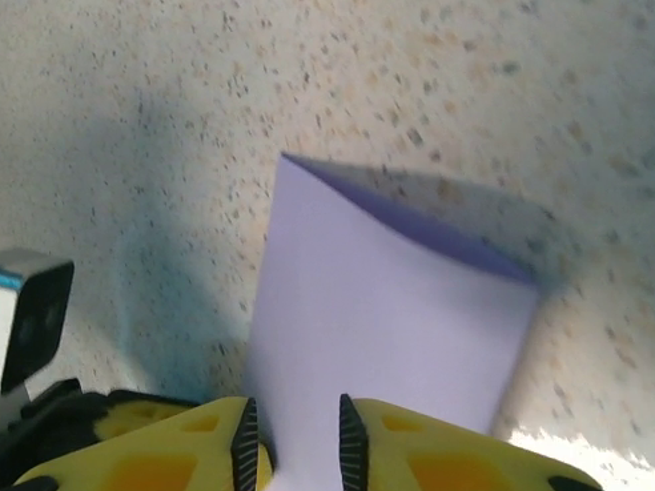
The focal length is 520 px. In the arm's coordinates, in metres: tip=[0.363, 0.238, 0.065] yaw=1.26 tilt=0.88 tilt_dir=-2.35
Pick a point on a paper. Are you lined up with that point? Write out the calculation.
Paper: pixel (385, 306)
Spot straight below the gripper: (463, 348)
Error right in the picture: about -0.025 m
Error up in the picture: about 0.007 m
Picture right, in the arm's axes = (cos(yaw), sin(yaw)) = (cos(1.26), sin(1.26)) = (0.306, 0.952)
Picture up, in the arm's axes = (-sin(yaw), cos(yaw)) = (-0.952, 0.306)
Move = error right * picture right + error up * picture up = -0.025 * (0.306, 0.952) + 0.007 * (-0.952, 0.306) = (-0.014, -0.022) m
New position = tip + move = (0.363, 0.238) + (-0.014, -0.022) = (0.349, 0.216) m
Distance to move = sqrt((-0.014)^2 + (-0.022)^2) = 0.026 m
Lined up (within 0.02 m)? 0.026 >= 0.02, so no
